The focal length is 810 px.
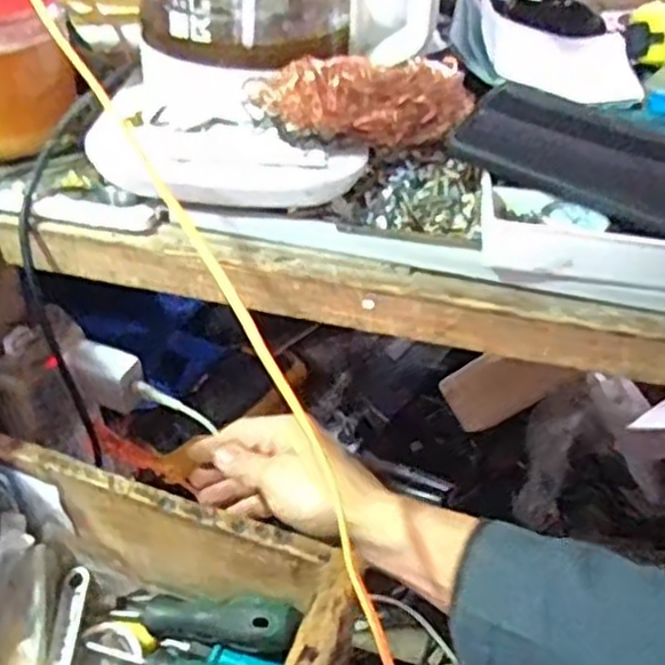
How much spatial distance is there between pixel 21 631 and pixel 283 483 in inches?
6.68

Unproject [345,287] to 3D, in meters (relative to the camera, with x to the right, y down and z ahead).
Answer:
(0.007, -0.025, 0.451)

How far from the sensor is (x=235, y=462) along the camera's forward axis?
0.530 meters

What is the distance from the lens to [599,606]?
40.8 centimetres

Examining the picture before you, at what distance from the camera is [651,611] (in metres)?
0.403

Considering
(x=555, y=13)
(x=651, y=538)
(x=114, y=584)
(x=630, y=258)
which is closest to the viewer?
(x=630, y=258)

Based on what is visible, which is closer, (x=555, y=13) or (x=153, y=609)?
(x=153, y=609)

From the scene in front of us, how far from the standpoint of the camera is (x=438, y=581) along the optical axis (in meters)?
0.454

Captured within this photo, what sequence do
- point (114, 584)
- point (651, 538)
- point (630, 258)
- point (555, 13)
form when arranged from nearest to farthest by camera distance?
point (630, 258), point (114, 584), point (555, 13), point (651, 538)

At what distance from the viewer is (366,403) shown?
0.817 meters

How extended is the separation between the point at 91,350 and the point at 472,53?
1.059ft

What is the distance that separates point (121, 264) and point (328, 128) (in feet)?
0.475

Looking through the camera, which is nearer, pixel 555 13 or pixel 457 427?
pixel 555 13

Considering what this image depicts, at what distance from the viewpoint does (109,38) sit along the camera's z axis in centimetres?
59.9

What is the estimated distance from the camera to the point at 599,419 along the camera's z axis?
2.426ft

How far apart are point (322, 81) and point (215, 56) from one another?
0.082 metres

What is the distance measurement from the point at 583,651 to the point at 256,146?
0.322m

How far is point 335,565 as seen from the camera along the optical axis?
1.353 feet

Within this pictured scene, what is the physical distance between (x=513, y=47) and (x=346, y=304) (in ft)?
0.857

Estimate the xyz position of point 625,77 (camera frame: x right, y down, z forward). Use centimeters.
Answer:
(19.0, -16.6, 54.8)

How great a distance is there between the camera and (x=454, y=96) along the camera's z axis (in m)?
0.493

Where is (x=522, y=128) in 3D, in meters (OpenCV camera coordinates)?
(0.113, -0.121, 0.497)

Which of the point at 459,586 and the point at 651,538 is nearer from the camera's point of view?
the point at 459,586
